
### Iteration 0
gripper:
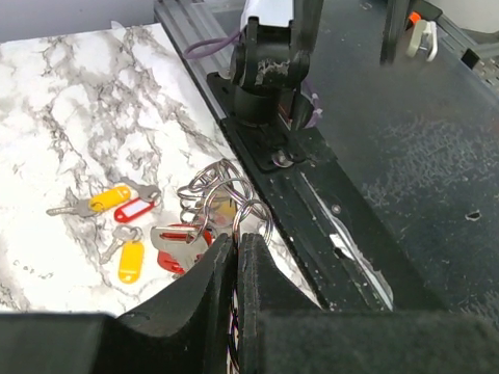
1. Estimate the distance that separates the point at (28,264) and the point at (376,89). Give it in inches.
22.1in.
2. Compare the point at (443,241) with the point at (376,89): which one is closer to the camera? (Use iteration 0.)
The point at (443,241).

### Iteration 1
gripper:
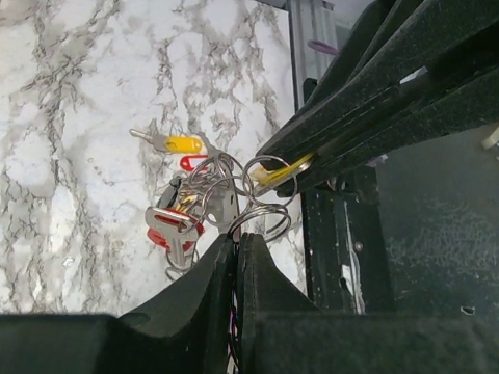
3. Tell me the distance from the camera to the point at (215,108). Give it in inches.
22.6in.
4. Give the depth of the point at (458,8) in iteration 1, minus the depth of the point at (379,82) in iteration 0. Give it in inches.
-23.2in.
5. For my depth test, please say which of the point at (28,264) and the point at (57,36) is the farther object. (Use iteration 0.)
The point at (57,36).
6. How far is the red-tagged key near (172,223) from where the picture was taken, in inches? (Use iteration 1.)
6.6in.
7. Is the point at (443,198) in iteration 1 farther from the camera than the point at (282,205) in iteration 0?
Yes.
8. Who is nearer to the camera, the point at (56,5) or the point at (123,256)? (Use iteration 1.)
The point at (123,256).
